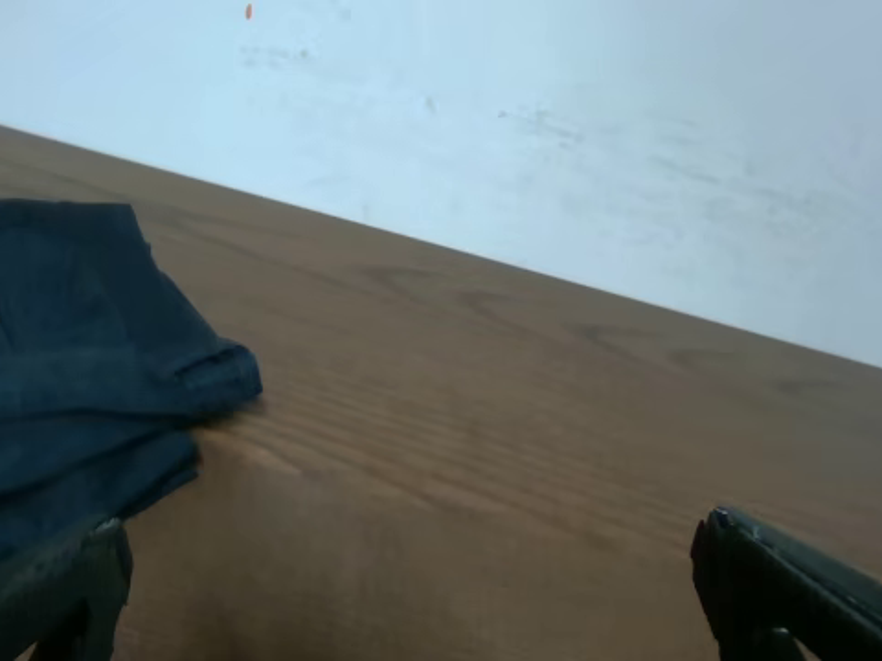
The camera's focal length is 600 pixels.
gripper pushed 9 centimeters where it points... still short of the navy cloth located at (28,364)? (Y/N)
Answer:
Y
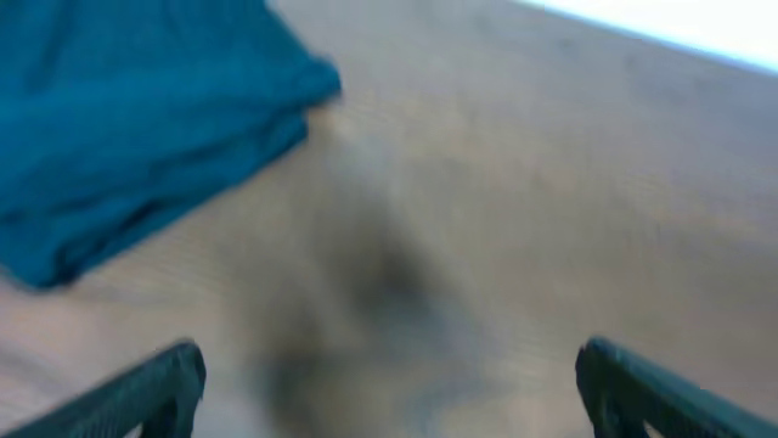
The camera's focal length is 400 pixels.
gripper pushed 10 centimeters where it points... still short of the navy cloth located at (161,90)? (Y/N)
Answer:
Y
